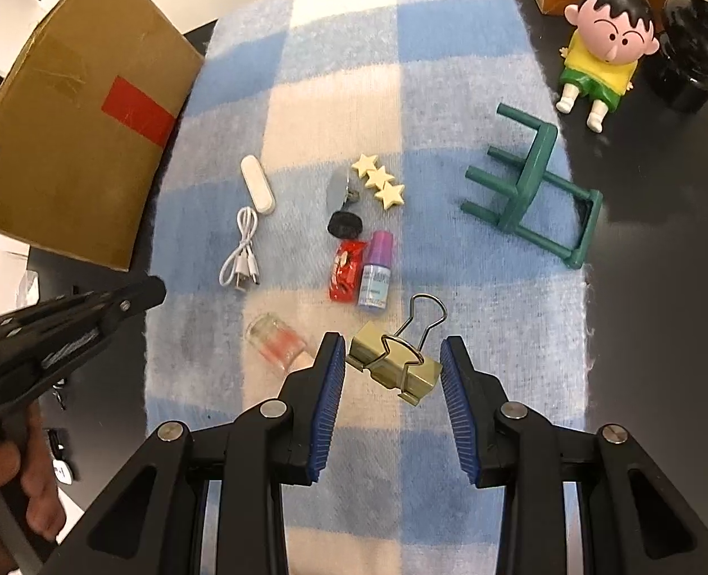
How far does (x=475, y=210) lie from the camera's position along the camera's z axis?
8.88 inches

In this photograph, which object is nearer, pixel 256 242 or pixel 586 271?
pixel 586 271

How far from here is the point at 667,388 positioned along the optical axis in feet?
0.564

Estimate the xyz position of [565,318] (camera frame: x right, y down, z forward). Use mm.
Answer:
(143, 24, 205)

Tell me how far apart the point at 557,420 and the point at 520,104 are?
0.811ft

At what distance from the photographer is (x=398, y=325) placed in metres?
0.239

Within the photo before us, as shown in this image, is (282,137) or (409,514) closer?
(409,514)

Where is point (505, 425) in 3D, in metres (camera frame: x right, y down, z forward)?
(0.033, 0.032, 0.069)

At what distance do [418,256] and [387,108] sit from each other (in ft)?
0.437

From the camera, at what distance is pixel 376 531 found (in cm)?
22.2

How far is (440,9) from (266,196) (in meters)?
0.264

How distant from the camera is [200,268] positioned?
0.967 feet

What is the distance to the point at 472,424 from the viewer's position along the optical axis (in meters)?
0.074

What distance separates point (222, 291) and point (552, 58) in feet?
1.207

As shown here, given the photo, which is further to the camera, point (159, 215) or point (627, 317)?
point (159, 215)

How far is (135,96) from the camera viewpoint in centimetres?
27.6

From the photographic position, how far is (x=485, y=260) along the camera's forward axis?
227 millimetres

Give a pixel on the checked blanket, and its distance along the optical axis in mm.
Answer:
[445, 69], 254 mm

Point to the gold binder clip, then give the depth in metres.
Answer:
(397, 364), 0.118 metres
